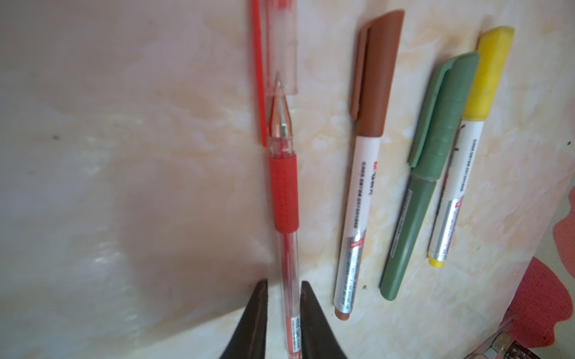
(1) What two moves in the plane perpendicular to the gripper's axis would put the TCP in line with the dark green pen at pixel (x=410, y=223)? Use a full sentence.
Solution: The alignment correction needed for the dark green pen at pixel (x=410, y=223) in the gripper's frame is 3.0 inches right and 0.4 inches up.
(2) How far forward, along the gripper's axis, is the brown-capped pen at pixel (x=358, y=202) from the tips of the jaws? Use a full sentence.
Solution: Counting only the direction the gripper points, the brown-capped pen at pixel (x=358, y=202) is ahead of the jaw tips by 0.7 inches.
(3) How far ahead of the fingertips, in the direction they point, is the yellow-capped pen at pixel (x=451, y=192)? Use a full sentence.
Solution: In the gripper's forward direction, the gap from the tips to the yellow-capped pen at pixel (x=451, y=192) measures 1.9 inches.
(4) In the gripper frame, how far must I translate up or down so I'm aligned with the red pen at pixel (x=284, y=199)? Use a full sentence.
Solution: In the tool frame, the up-or-down offset from the tool line to the red pen at pixel (x=284, y=199) is 1.8 inches up.
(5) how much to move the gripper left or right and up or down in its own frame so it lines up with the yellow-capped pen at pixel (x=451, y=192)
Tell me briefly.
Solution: Move the gripper 4.3 inches right and 0.8 inches up.
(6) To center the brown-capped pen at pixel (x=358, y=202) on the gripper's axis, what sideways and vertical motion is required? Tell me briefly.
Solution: Move the gripper 1.4 inches right and 1.4 inches up.
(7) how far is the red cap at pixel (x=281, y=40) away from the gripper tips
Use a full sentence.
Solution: The distance from the fingertips to the red cap at pixel (x=281, y=40) is 3.8 inches.
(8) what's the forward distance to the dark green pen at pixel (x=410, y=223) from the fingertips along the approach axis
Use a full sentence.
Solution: The forward offset of the dark green pen at pixel (x=410, y=223) from the gripper's fingertips along the approach axis is 1.2 inches.
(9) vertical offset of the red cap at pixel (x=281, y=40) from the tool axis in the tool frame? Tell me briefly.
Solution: Move 3.7 inches up.
